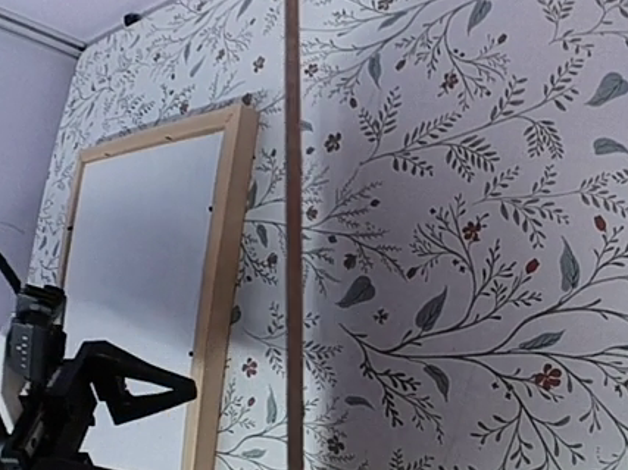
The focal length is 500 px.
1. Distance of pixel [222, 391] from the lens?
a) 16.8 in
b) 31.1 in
a
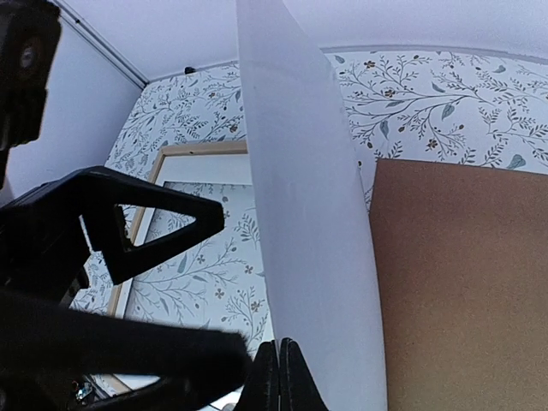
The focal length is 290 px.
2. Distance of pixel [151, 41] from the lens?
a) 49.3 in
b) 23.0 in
b
